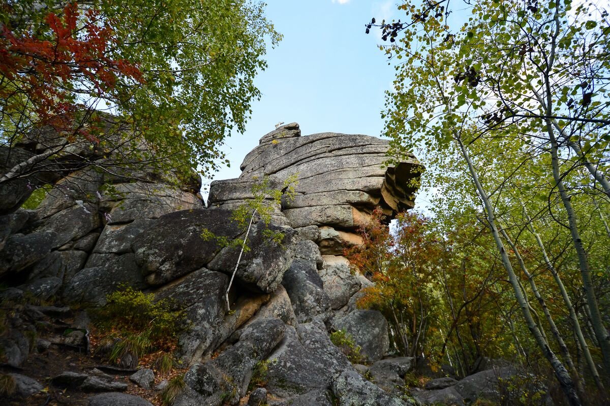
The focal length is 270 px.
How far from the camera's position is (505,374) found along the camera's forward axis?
8.18 metres

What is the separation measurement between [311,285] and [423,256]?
18.5 feet

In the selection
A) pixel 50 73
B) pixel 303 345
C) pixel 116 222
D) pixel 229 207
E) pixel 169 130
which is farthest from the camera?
pixel 229 207

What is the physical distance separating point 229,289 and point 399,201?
16.8m

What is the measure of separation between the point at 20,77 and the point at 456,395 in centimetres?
1259

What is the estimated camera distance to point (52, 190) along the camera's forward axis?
1503cm

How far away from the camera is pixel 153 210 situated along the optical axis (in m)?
15.6

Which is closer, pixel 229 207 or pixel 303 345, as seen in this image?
pixel 303 345

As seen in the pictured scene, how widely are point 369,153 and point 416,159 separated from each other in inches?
155

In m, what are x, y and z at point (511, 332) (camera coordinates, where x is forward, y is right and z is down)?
(12.22, 9.32, 5.84)

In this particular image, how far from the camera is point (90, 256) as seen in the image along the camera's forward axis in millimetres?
13078

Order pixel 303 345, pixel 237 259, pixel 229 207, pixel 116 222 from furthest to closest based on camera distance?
1. pixel 229 207
2. pixel 116 222
3. pixel 237 259
4. pixel 303 345

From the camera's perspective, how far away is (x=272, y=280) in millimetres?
11219

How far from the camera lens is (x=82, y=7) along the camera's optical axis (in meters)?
6.77

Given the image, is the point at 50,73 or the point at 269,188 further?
the point at 269,188

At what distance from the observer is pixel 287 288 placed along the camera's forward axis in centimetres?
1377

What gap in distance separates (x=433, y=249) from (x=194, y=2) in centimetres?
1280

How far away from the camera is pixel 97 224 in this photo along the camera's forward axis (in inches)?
577

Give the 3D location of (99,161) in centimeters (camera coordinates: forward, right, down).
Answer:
(1563, -1184, -242)

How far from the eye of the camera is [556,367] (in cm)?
550

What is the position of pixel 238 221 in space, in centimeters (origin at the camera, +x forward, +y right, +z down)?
(1251, -306, 83)

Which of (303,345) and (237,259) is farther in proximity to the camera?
(237,259)

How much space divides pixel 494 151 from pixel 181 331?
12.8 m
